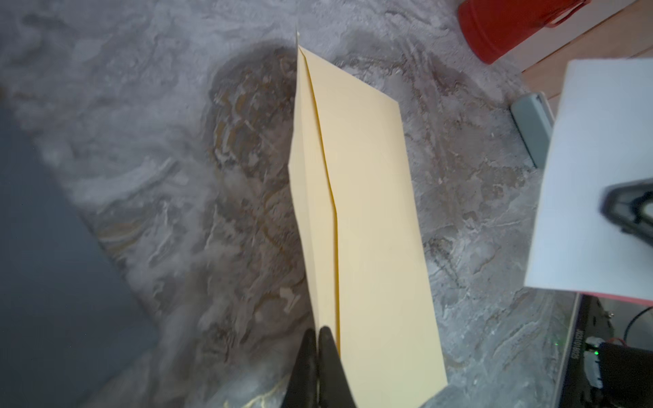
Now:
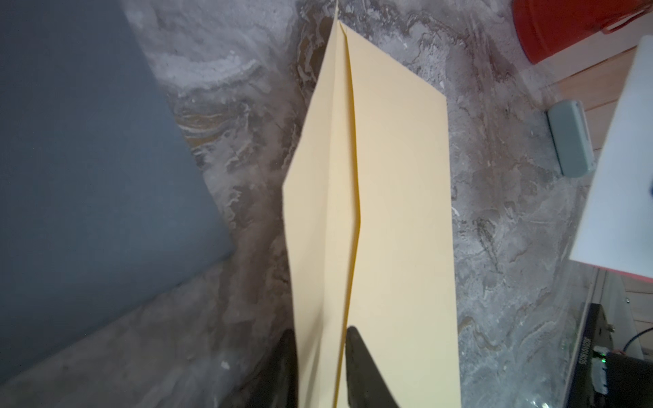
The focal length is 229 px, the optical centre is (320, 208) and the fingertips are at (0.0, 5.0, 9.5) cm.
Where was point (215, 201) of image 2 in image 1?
[139, 297]
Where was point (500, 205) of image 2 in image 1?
[457, 219]
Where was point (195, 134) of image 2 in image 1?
[116, 242]
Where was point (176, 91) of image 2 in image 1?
[95, 210]
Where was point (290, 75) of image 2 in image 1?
[207, 161]
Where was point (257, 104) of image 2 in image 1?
[176, 197]
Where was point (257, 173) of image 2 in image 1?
[180, 260]
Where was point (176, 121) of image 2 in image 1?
[96, 236]
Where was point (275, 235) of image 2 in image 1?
[202, 312]
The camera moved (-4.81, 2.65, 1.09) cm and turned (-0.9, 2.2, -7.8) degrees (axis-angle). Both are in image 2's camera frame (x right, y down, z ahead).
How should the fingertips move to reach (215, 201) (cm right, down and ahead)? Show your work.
Match in image 1: (139, 297)
Lens distortion: small
With the camera's turn undone = (139, 297) rotated by (0.9, -2.2, 7.8) degrees = (115, 269)
Parallax in x = 115 - 215 = -100 px
Pixels from centre = 115 - 320 = -205 px
Depth = (focal length · move right - pixels from centre · move ahead) / parallax = (229 · (-4.81) - (-205) · 1.09) / (-100) = (-1101.49 - (-223.45)) / (-100) = -878.04 / (-100) = 8.8 cm
Right of the camera = (x - centre x) · depth / focal length = (215 - 320) · 8.8 / 229 = -4.0 cm
Down from the camera = (y - centre y) · depth / focal length = (201 - 208) · 8.8 / 229 = -0.3 cm
From the fingertips = (right, down, depth) - fingertips = (-4.0, -0.3, 8.8) - (0.0, 5.0, 9.5) = (-4.0, -5.3, -0.7) cm
Would the fingertips close on that exact spot? no
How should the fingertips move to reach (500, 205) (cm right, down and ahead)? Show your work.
Match in image 1: (457, 219)
Lens distortion: small
With the camera's turn undone = (457, 219) rotated by (0.9, -2.2, 7.8) degrees = (443, 233)
Parallax in x = 443 - 500 = -57 px
Pixels from centre = 443 - 320 = 123 px
Depth = (focal length · move right - pixels from centre · move ahead) / parallax = (229 · (-4.81) - 123 · 1.09) / (-57) = (-1101.49 - 134.07) / (-57) = -1235.56 / (-57) = 21.7 cm
Right of the camera = (x - centre x) · depth / focal length = (500 - 320) · 21.7 / 229 = 17.1 cm
Down from the camera = (y - centre y) · depth / focal length = (205 - 208) · 21.7 / 229 = -0.3 cm
From the fingertips = (right, down, depth) - fingertips = (17.1, -0.3, 21.7) - (0.0, 5.0, 9.5) = (17.1, -5.3, 12.2) cm
Would the fingertips close on that exact spot? no
